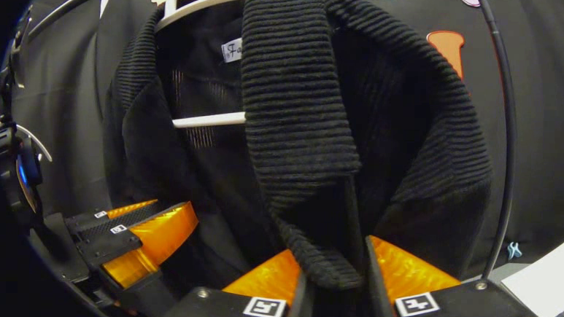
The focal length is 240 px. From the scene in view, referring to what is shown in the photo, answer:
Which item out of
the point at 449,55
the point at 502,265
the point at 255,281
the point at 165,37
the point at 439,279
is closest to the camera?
the point at 439,279

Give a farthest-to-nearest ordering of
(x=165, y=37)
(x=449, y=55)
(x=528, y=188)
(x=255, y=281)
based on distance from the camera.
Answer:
(x=528, y=188), (x=449, y=55), (x=165, y=37), (x=255, y=281)

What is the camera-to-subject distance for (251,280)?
9.1cm

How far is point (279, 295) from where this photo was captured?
0.258 feet

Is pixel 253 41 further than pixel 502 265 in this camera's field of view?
No

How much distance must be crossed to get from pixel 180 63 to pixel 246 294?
0.168 meters

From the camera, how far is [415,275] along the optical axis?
75mm

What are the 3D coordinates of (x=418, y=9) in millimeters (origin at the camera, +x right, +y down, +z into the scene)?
(448, -589, 543)

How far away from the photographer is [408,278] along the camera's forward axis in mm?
75

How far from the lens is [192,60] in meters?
0.147

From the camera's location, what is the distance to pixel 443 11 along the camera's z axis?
1.733 ft

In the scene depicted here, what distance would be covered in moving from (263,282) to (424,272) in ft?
0.225

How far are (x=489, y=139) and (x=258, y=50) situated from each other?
3.241 feet

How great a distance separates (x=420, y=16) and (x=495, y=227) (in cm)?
120.2

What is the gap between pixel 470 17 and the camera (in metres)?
0.514

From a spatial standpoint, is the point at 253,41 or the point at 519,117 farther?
the point at 519,117

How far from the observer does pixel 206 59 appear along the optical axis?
14.5cm

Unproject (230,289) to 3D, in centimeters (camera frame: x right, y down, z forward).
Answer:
(-2.5, 6.3, 8.2)

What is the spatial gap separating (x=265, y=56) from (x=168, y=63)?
0.118 m

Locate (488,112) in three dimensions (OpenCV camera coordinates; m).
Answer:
(0.780, -0.177, 0.613)

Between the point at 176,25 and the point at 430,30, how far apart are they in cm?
81.6

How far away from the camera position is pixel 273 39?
0.079 meters

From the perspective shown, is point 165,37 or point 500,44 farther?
point 500,44
